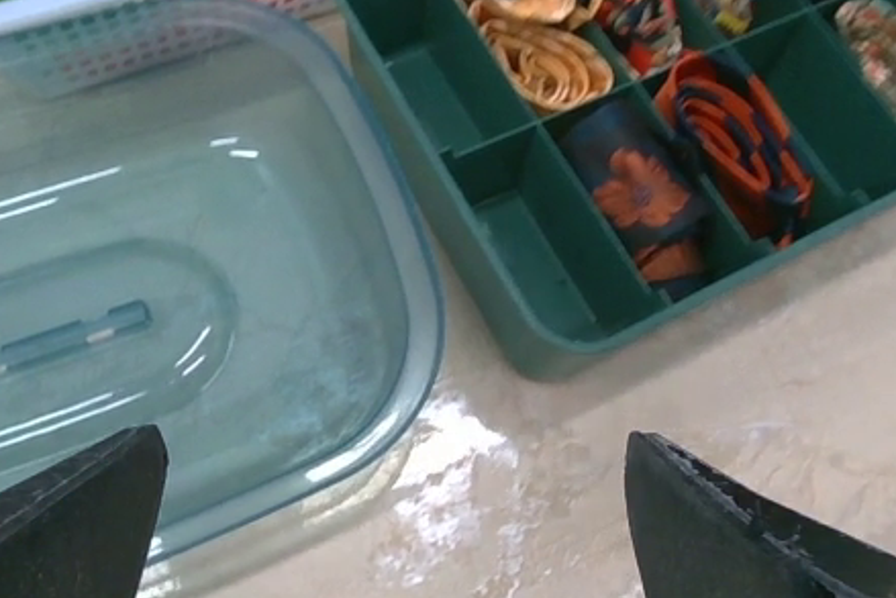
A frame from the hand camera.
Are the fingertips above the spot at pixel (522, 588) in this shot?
Yes.
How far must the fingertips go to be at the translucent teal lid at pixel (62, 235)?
Looks like 33.8 centimetres.
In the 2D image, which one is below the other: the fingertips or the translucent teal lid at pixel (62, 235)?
In the 2D image, the fingertips are below the translucent teal lid at pixel (62, 235).
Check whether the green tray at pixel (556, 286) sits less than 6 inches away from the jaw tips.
no
